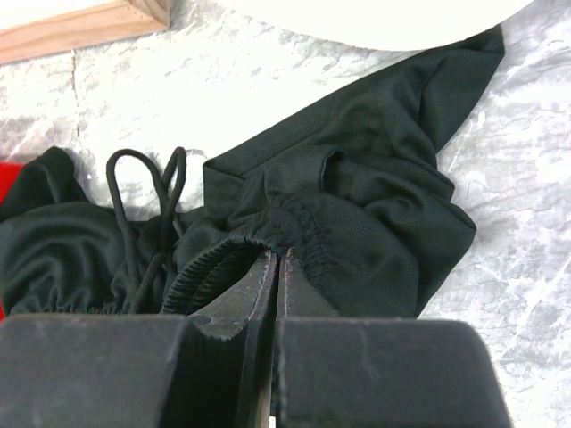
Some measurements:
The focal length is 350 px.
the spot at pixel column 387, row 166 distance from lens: 21.1 centimetres.
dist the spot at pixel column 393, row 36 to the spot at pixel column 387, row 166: 7.8 centimetres.
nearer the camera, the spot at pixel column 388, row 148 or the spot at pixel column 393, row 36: The spot at pixel column 393, row 36.
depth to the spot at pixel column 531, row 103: 21.3 centimetres.
